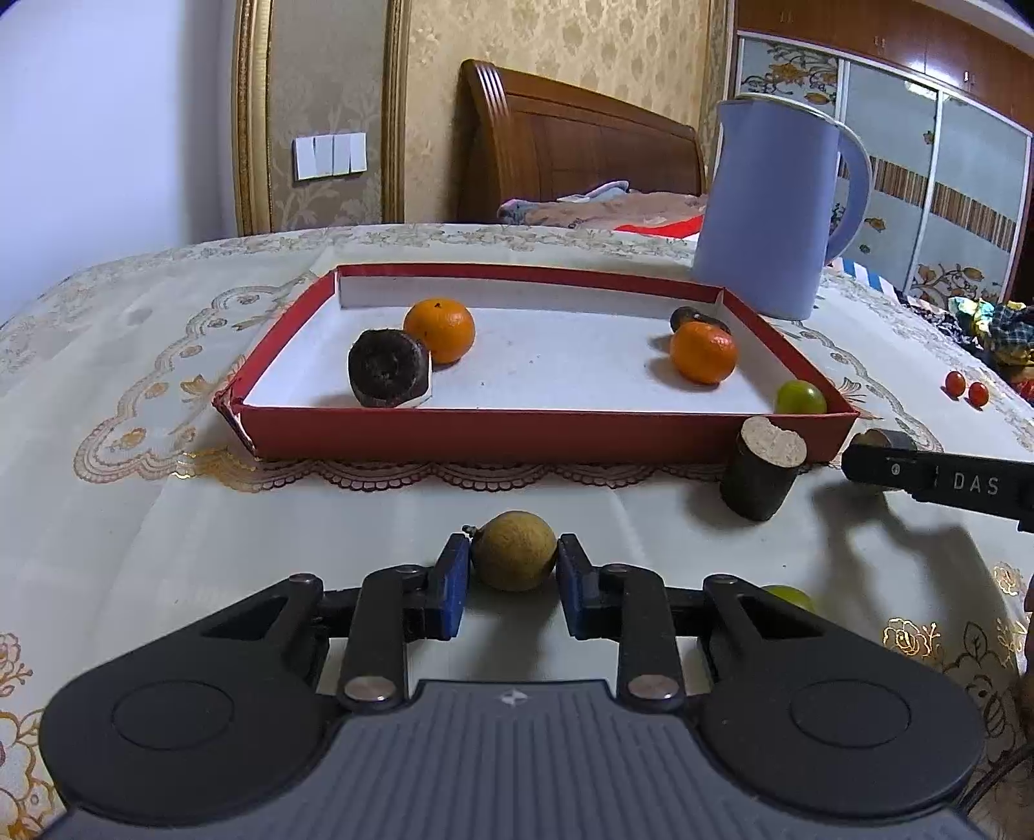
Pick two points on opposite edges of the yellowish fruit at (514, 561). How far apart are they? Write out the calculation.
Actual size ≈ 2.6 cm
Opposite edges: (514, 510), (514, 592)
Apparent size = 592 - 510 = 82 px
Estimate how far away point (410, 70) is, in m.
0.897
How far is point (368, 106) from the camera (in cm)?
83.3
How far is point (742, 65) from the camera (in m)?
2.515
